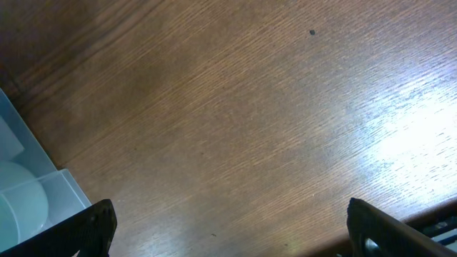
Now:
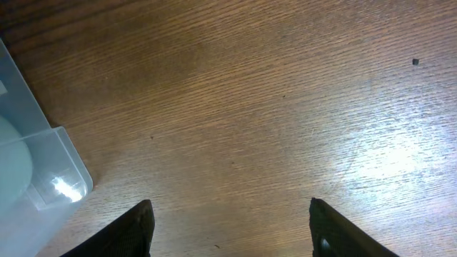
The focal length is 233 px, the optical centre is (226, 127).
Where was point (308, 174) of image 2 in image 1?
[265, 147]
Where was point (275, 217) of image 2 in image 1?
[253, 193]
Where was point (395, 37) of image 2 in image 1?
[288, 19]
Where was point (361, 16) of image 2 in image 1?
[257, 12]
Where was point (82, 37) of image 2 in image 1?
[69, 86]
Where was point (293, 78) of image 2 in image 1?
[225, 71]
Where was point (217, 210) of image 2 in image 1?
[203, 200]
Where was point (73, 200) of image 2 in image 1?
hidden
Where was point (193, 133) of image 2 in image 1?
[164, 136]
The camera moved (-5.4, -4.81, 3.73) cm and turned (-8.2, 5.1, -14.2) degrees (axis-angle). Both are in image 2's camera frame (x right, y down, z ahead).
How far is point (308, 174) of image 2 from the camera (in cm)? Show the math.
In image 1: (265, 147)
Lens distortion: small
Without the rotation = (265, 147) rotated by (8.2, -5.1, 14.2) degrees = (242, 120)
Disparity in x = 242 - 308 = -66 px
Pixels from centre = 242 - 226 = 16 px
Depth = (focal length · move right - pixels from centre · move ahead) / disparity = (233 · (-5.4) - 16 · 3.73) / (-66) = (-1258.2 - 59.68) / (-66) = -1317.88 / (-66) = 20.0 cm
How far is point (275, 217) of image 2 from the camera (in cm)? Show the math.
In image 1: (253, 193)
Lens distortion: small
Without the rotation = (253, 193) rotated by (8.2, -5.1, 14.2) degrees = (219, 160)
Disparity in y = 160 - 217 = -57 px
Pixels from centre = 160 - 127 = 33 px
Depth = (focal length · move down - pixels from centre · move ahead) / disparity = (233 · (-4.81) - 33 · 3.73) / (-57) = (-1120.73 - 123.09) / (-57) = -1243.82 / (-57) = 21.8 cm
